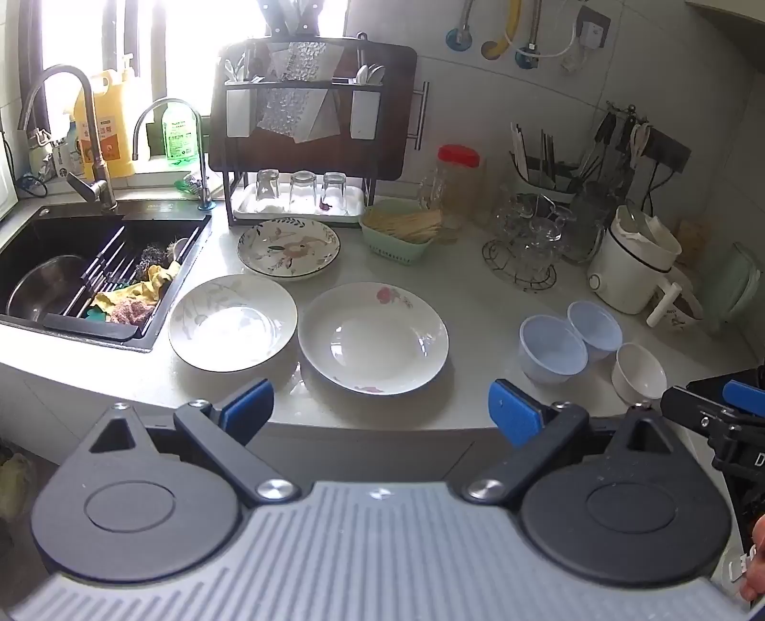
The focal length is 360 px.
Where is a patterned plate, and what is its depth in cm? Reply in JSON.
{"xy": [290, 249], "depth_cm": 64.1}
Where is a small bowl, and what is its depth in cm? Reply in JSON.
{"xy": [551, 352], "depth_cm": 53.7}
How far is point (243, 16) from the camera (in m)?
0.602
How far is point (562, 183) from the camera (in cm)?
76.3
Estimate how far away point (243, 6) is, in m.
0.583
